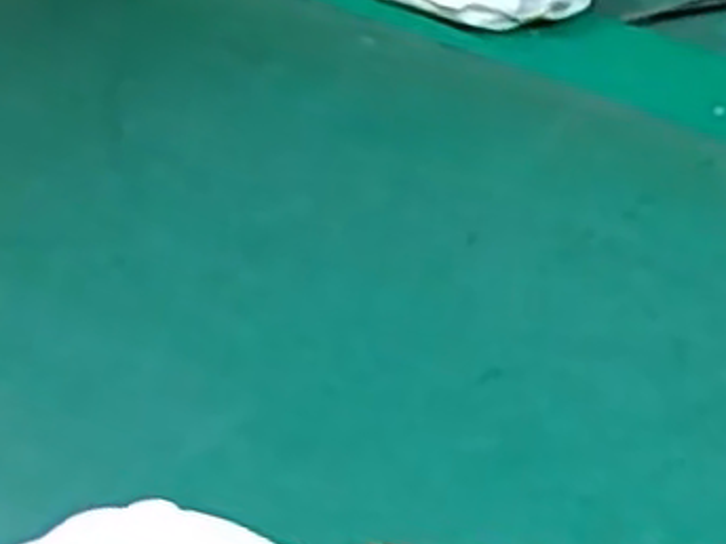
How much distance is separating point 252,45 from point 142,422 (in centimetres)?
26.1

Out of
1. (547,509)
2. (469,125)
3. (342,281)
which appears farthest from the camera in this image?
(469,125)

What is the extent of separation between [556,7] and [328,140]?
0.522ft

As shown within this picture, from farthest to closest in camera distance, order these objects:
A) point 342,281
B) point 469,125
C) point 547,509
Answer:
point 469,125
point 342,281
point 547,509

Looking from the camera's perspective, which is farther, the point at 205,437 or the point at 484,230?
the point at 484,230

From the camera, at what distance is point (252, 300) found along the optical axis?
0.613m

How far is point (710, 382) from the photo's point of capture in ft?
1.888

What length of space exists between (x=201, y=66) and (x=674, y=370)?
30.4 centimetres

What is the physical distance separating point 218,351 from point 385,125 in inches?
6.78

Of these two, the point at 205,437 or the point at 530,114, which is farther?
the point at 530,114

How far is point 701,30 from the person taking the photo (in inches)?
29.96

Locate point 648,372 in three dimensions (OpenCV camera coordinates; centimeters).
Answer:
(12.4, 4.4, 58.2)

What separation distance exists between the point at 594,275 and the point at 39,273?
0.251m

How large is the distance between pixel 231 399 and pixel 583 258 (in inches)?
7.07

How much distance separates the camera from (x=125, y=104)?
2.303ft

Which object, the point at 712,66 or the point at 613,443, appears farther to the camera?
the point at 712,66

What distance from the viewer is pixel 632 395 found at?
1.886 ft

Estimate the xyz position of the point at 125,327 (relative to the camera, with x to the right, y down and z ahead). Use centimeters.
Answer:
(-10.3, 2.4, 59.2)

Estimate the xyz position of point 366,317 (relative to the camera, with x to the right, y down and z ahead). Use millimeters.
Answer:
(2, 20, 610)

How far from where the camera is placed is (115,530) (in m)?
0.405

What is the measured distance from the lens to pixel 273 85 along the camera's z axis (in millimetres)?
716

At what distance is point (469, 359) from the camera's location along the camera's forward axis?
0.591 metres

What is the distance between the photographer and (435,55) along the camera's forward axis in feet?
2.442
